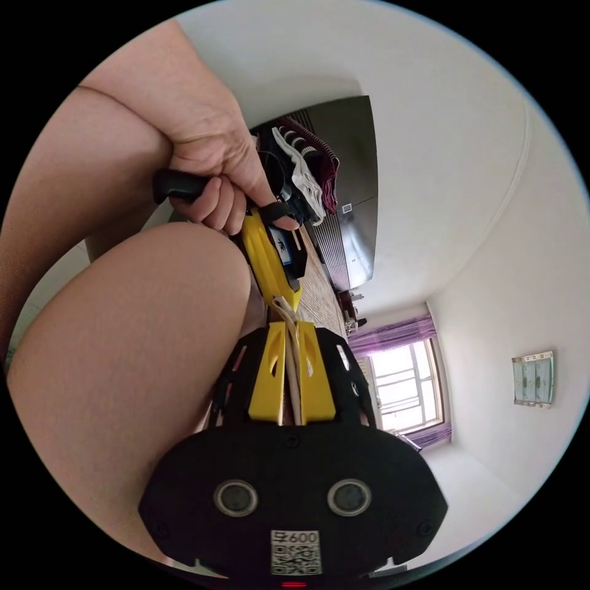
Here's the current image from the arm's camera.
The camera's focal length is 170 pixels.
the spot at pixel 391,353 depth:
6.60 m.
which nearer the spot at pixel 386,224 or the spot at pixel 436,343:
The spot at pixel 386,224.
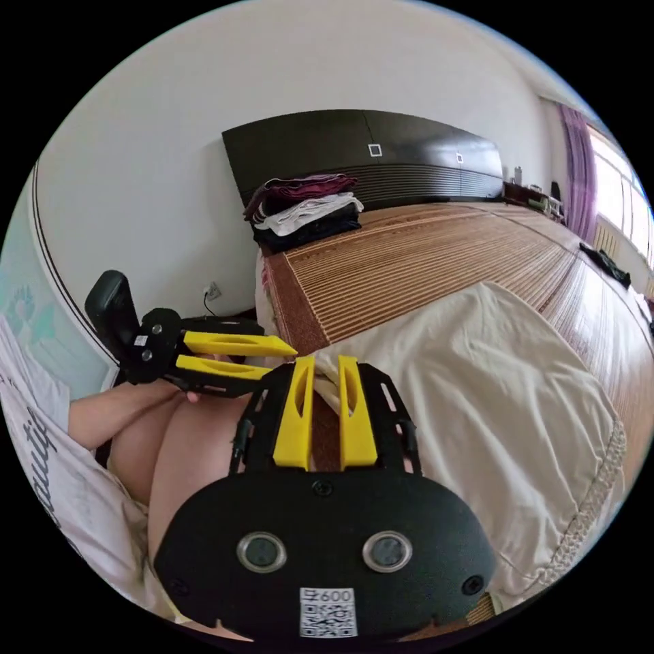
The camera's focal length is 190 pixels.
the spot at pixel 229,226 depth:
1.70 m.
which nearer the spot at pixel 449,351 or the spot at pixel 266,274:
The spot at pixel 449,351.
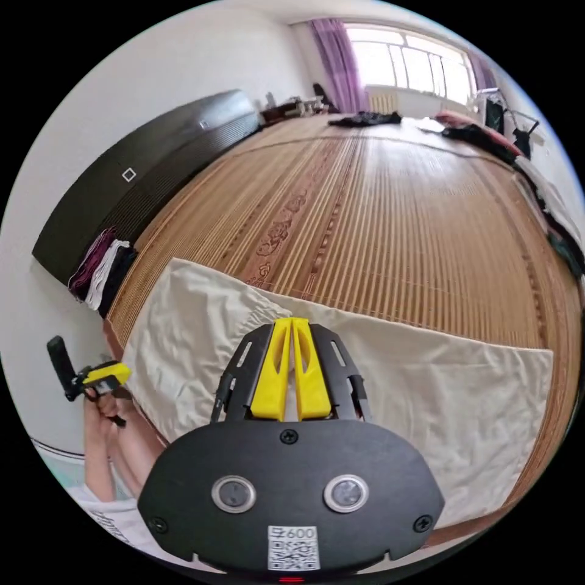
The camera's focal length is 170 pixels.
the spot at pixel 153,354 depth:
0.47 m.
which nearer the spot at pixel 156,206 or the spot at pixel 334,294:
The spot at pixel 334,294.
